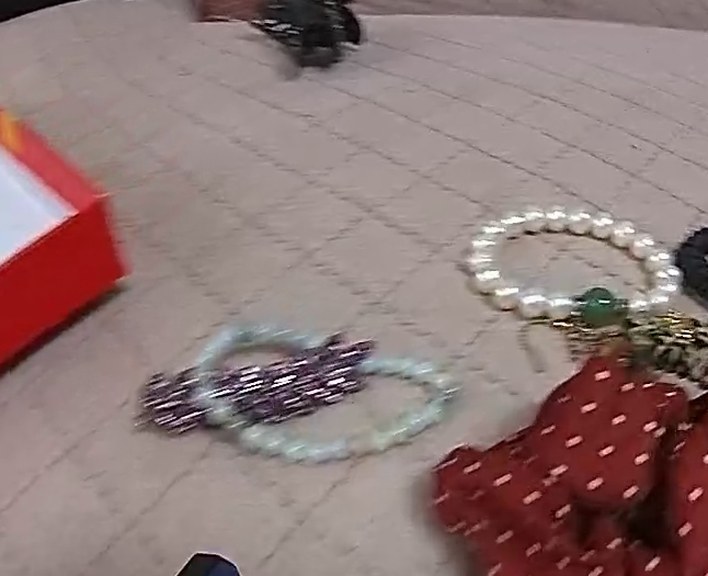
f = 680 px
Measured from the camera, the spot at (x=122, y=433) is 18.4 centimetres away.
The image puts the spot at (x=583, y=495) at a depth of 12.9 centimetres.
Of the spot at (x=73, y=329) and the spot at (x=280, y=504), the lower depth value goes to the spot at (x=280, y=504).
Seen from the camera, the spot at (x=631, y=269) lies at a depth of 22.6 centimetres.
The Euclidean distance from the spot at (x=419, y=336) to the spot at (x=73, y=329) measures 11.9 centimetres.
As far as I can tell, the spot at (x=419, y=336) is 20.6 centimetres from the camera.
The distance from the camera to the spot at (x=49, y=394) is 19.8 centimetres.
